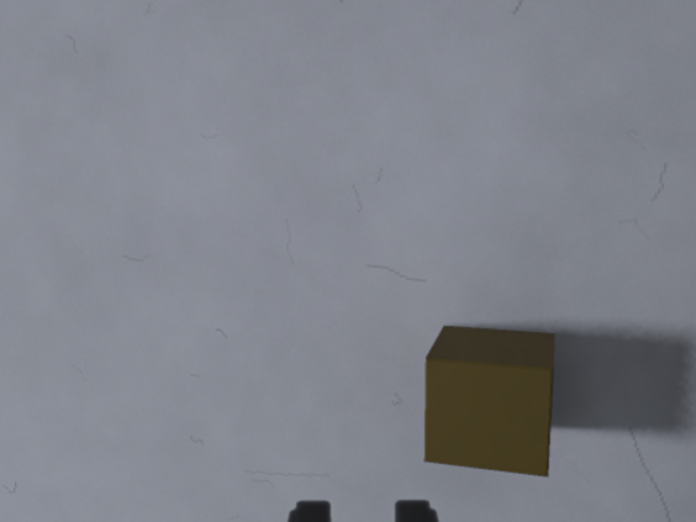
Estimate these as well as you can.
Need depth of the block @ (490, 400) from the camera. Give it in inches. Round it. Return JSON.
Answer:
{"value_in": 8}
Tell me the distance between the spot at (689, 184) and the block @ (490, 400). Give it in inches. Round it. Return JSON.
Answer:
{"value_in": 3}
Tell me how far into the scene the spot at (513, 263) sits, measured from the camera. Give it in inches. Round it. Return JSON.
Answer:
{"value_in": 9}
Please estimate how far the spot at (348, 30) lies from the spot at (417, 451). Give it in inches. Round it. Return JSON.
Answer:
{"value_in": 6}
